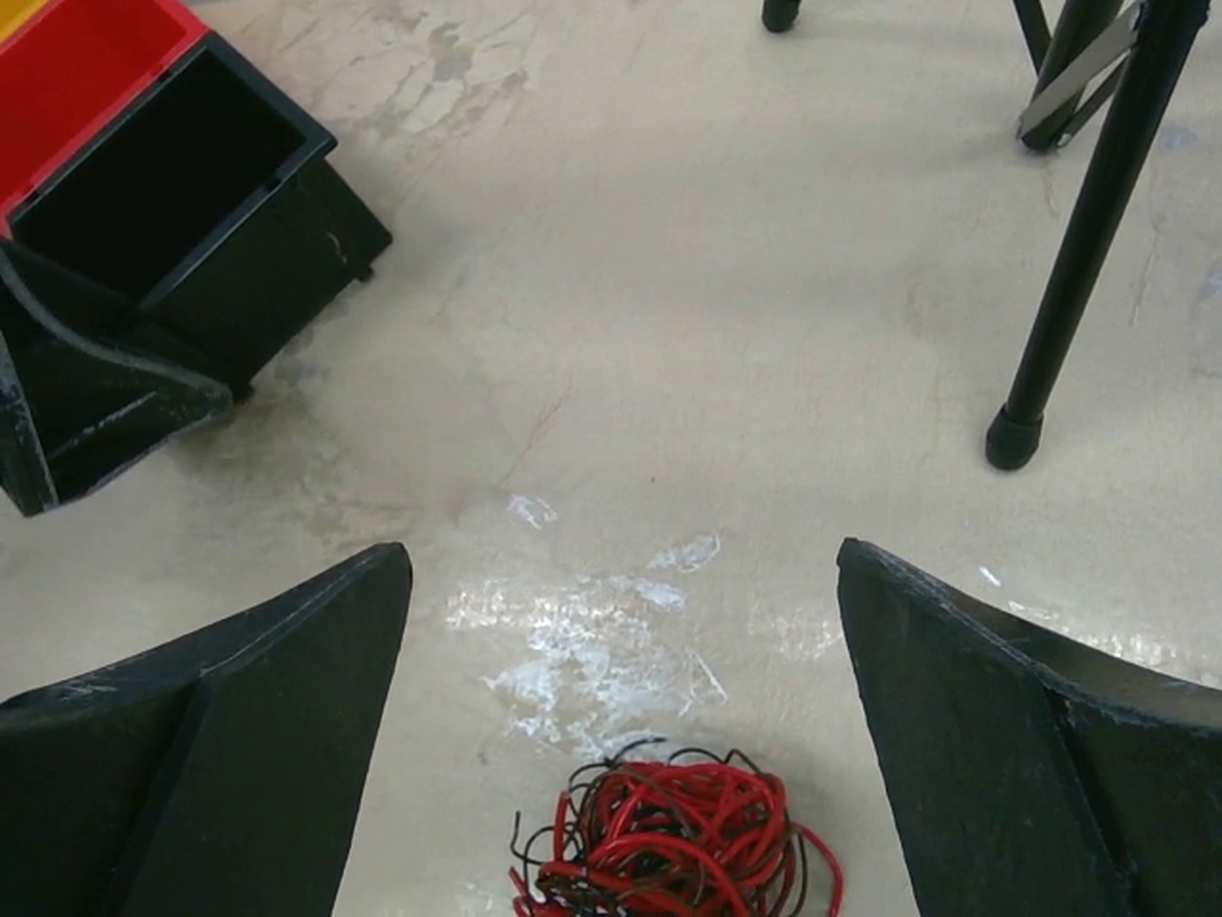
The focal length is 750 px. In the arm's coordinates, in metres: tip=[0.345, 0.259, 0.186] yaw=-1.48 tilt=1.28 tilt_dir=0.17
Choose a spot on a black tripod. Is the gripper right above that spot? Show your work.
Black tripod: pixel (1142, 42)
Going straight down, the gripper lands at: (733, 669)
Offset right in the image ≈ 0.129 m
Offset up in the image ≈ 0.127 m
Image right, in the arm's axes = (cos(yaw), sin(yaw)) = (cos(-1.48), sin(-1.48)) = (0.091, -0.996)
Image up, in the arm's axes = (-sin(yaw), cos(yaw)) = (0.996, 0.091)
Move = offset right · image right + offset up · image up = 0.129 · (0.091, -0.996) + 0.127 · (0.996, 0.091) = (0.138, -0.117) m
Goal = tip + move = (0.345, 0.259) + (0.138, -0.117) = (0.483, 0.142) m
Length of the move = √(0.138² + (-0.117)²) = 0.181 m
Lined up (within 0.02 m)? 0.181 ≥ 0.02, so no
